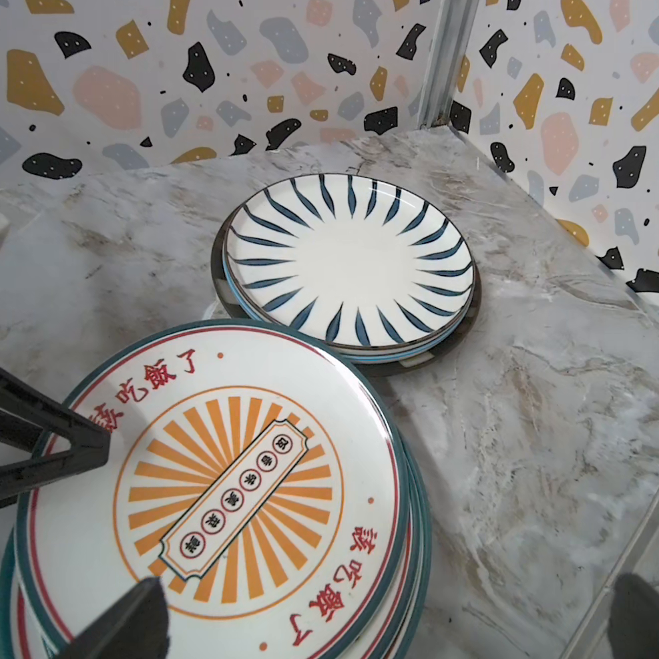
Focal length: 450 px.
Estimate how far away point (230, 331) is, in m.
0.271
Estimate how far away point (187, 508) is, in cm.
22.6
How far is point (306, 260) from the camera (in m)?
0.364
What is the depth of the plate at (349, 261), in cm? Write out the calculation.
Physical size ≈ 20.1 cm
Edges: (233, 217), (466, 304)
Size in the image = √((466 - 233)² + (304 - 217)²) = 249 px
Distance = focal length × physical size / size in the image = 450 × 20.1 / 249 = 36.3 cm
